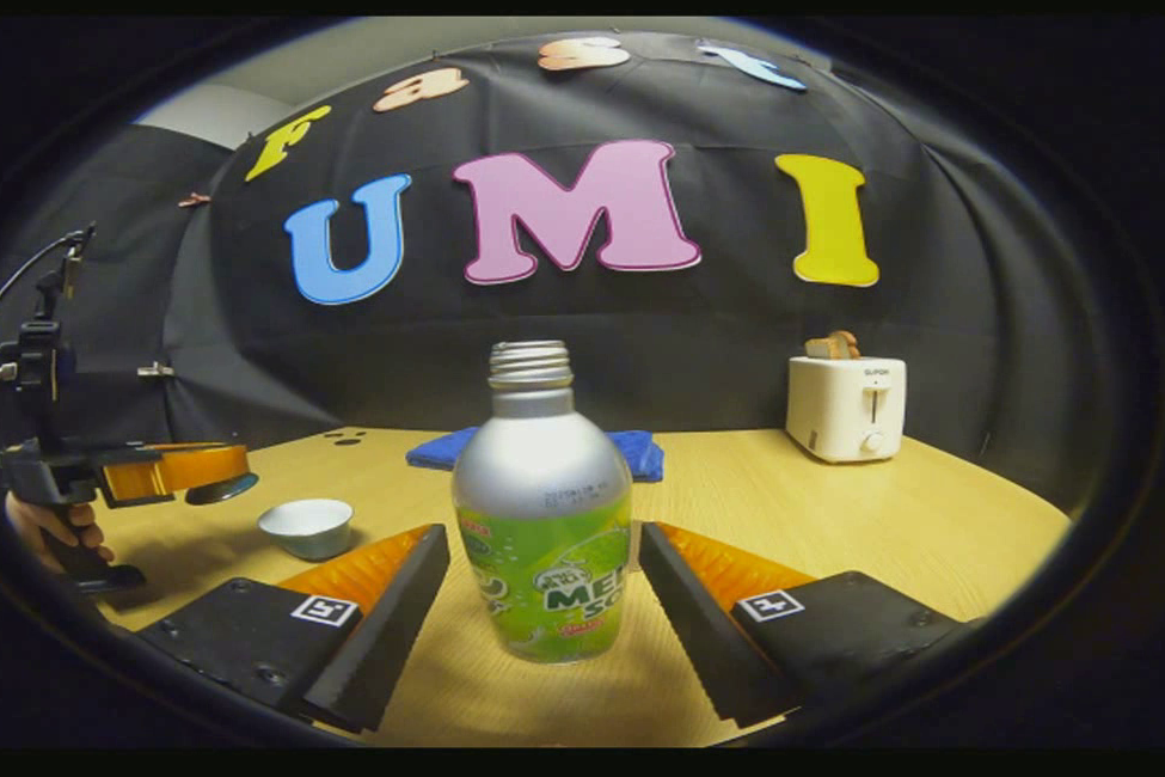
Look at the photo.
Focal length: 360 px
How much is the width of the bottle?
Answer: 6.3 centimeters
